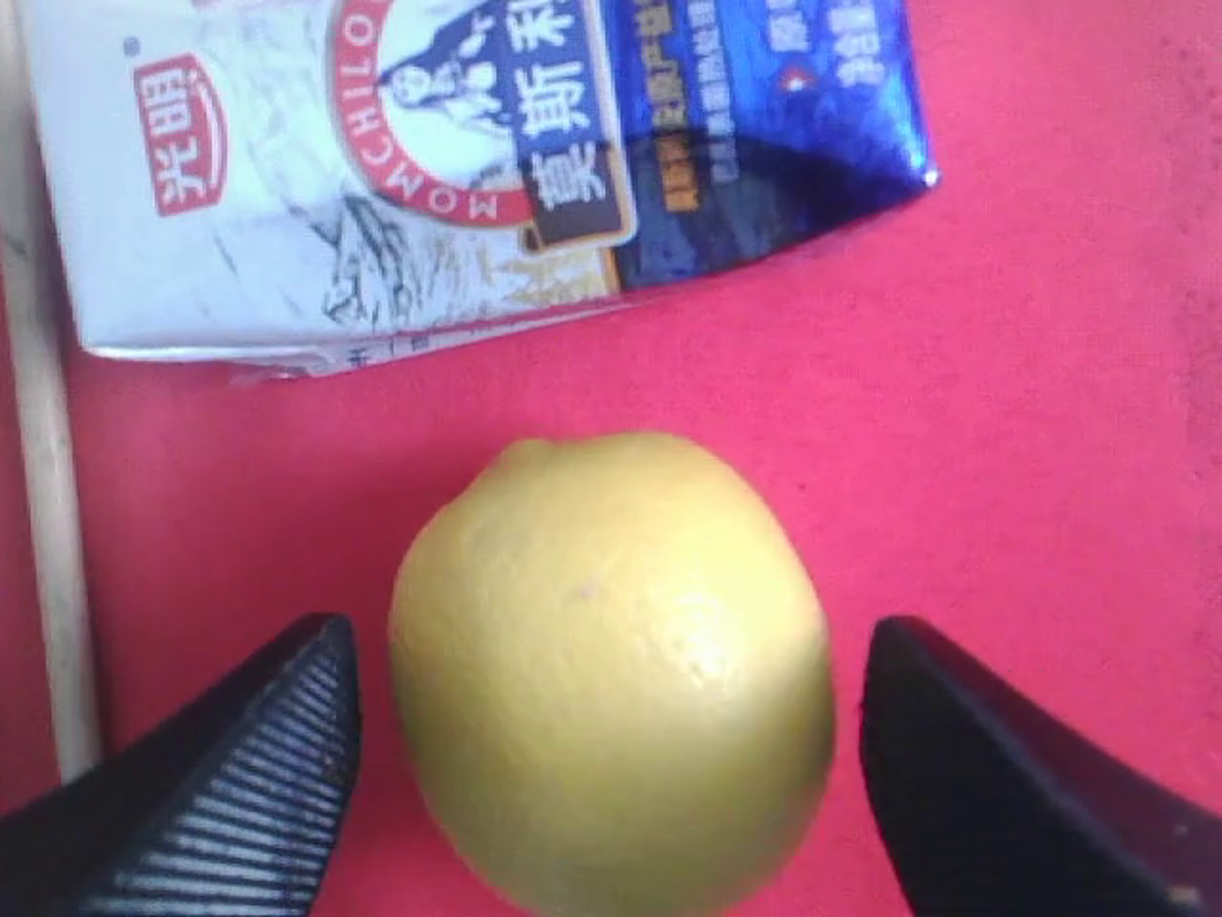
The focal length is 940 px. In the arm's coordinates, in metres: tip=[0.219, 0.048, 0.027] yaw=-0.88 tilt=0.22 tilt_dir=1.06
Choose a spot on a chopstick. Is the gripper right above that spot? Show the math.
Chopstick: pixel (27, 247)
Where the gripper would land: (602, 670)
Gap right in the image ≈ -0.096 m
Gap up in the image ≈ 0.052 m
Image right, in the arm's axes = (cos(yaw), sin(yaw)) = (cos(-0.88), sin(-0.88)) = (0.637, -0.771)
Image up, in the arm's axes = (-sin(yaw), cos(yaw)) = (0.771, 0.637)
Move = gap right × image right + gap up × image up = -0.096 × (0.637, -0.771) + 0.052 × (0.771, 0.637) = (-0.021, 0.107) m
Target = tip + move = (0.219, 0.048) + (-0.021, 0.107) = (0.198, 0.155) m
Length of the move = √((-0.021)² + 0.107²) = 0.109 m
Lined up (within 0.02 m)? 0.109 ≥ 0.02, so no
